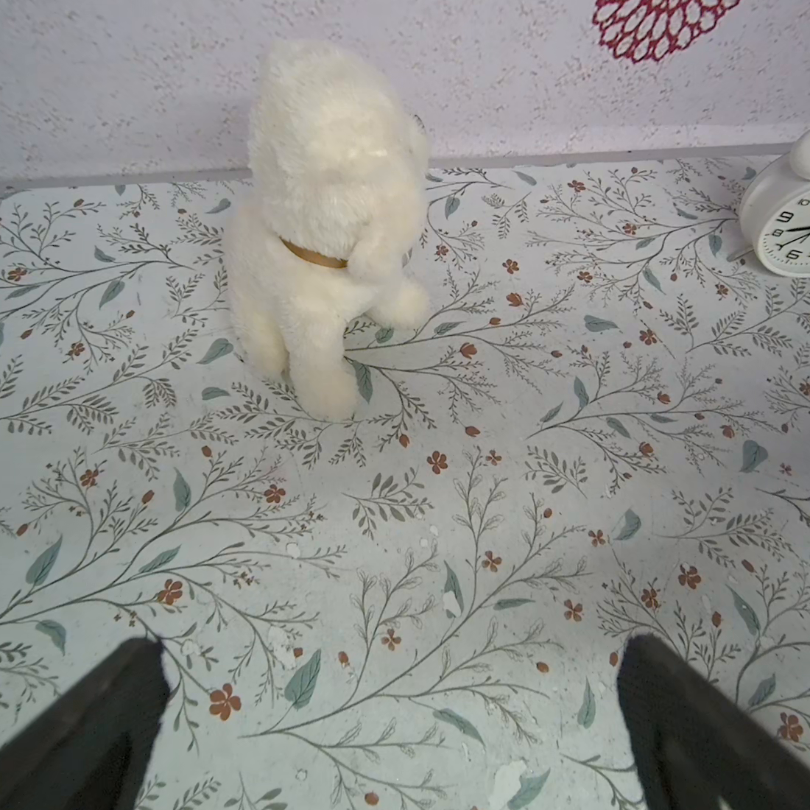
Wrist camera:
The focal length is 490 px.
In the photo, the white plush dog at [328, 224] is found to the left of the gripper.
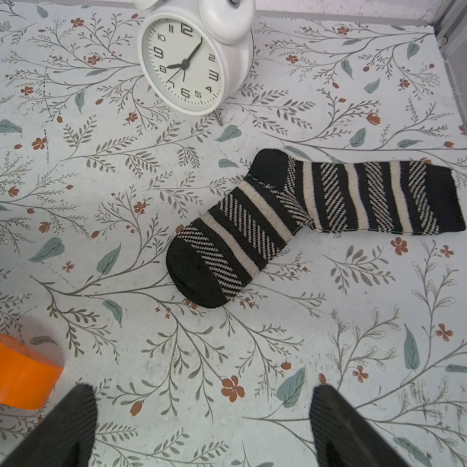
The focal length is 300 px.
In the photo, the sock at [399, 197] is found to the right of the gripper.
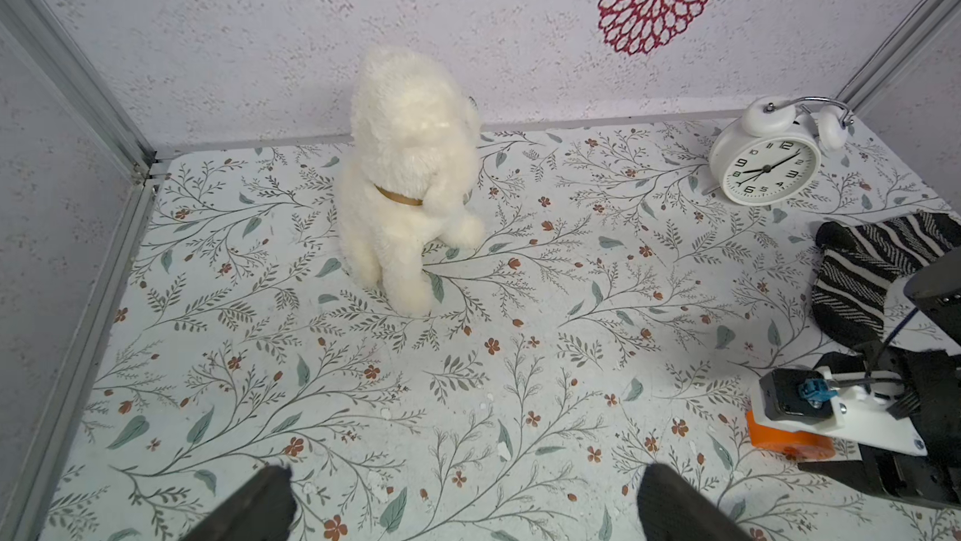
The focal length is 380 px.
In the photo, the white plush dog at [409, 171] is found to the left of the gripper.
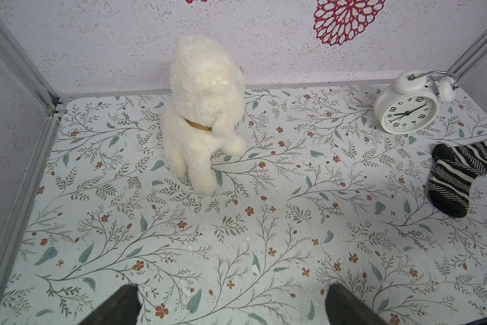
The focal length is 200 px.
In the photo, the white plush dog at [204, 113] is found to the left of the gripper.
